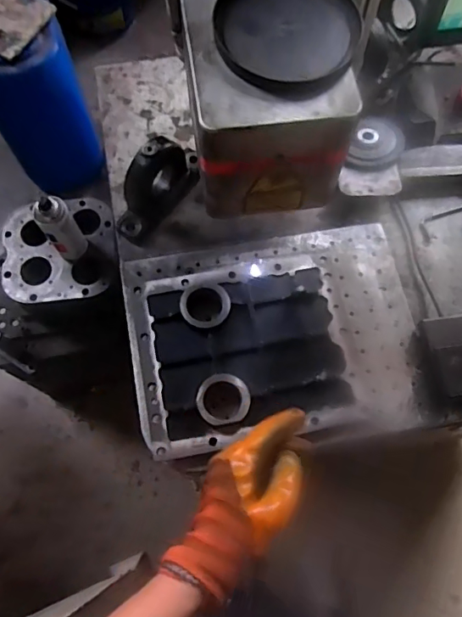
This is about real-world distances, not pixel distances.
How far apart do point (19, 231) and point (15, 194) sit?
0.614m

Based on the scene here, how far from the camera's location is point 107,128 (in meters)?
0.712

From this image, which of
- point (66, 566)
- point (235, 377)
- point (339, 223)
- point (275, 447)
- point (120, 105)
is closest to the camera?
point (275, 447)

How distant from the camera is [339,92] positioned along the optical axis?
1.001 feet

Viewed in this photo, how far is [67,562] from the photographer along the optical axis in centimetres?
118.2

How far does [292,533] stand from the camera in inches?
39.47

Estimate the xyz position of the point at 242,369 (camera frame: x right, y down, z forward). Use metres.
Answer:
(0.014, 0.071, 0.555)

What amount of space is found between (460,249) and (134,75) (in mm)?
528

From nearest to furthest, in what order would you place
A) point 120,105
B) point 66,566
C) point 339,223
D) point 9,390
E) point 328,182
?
point 328,182
point 339,223
point 120,105
point 66,566
point 9,390

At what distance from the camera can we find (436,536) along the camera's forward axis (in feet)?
3.737

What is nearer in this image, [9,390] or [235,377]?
[235,377]

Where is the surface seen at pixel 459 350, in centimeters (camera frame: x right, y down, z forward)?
(26.0, 4.9, 54.9)

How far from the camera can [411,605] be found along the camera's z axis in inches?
43.00

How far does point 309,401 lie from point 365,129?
38.9cm

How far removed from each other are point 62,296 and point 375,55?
2.191 feet

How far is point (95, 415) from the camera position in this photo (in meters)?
1.298

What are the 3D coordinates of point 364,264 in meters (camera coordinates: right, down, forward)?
(0.171, -0.055, 0.627)

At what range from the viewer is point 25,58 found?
47.44 inches

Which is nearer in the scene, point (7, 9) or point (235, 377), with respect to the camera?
point (235, 377)

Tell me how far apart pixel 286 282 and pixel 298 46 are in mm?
304

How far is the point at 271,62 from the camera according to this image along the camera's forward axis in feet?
1.035

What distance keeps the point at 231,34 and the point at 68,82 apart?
1170 millimetres

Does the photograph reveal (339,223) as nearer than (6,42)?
Yes
